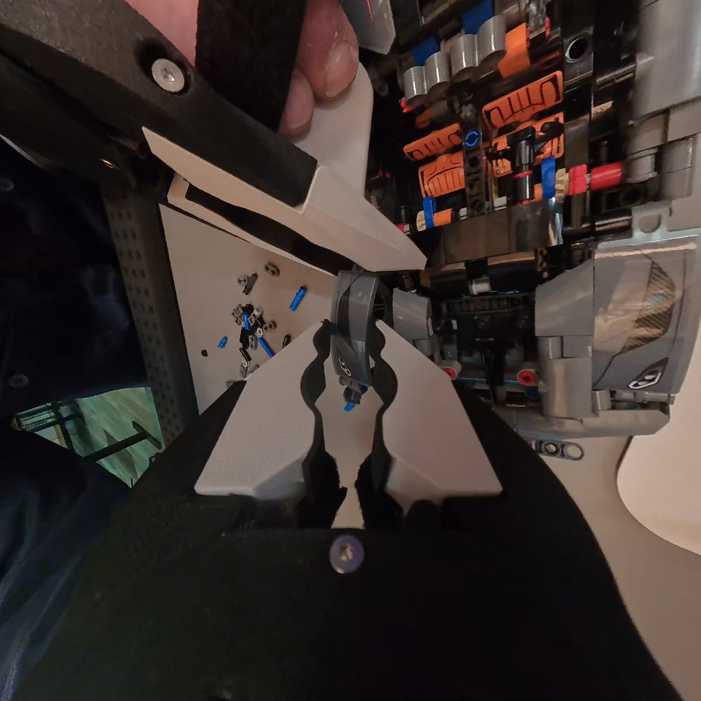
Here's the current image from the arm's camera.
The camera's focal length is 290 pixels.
Tell me the distance between the perforated dark rail @ (152, 341) and the curved dark grey panel @ (352, 333).
About 0.357 m.
Is the perforated dark rail @ (152, 341) nearer to the camera than the fitted grey fender @ (622, 333), or the other way round?
The fitted grey fender.
How far is the curved dark grey panel @ (352, 333) from where the picture was taken?
About 0.139 m.
Please tell me the depth of the spot at pixel (169, 269) as seen from the camera.
About 0.343 m.
Could you tell me how far apart the fitted grey fender @ (622, 333) and the spot at pixel (149, 406) really are?
About 3.236 m.
In the actual world, the spot at pixel (693, 249) is how far from the spot at pixel (428, 201)?
About 0.087 m.
Need depth of the spot at pixel (428, 201) from the camera.
About 0.131 m.
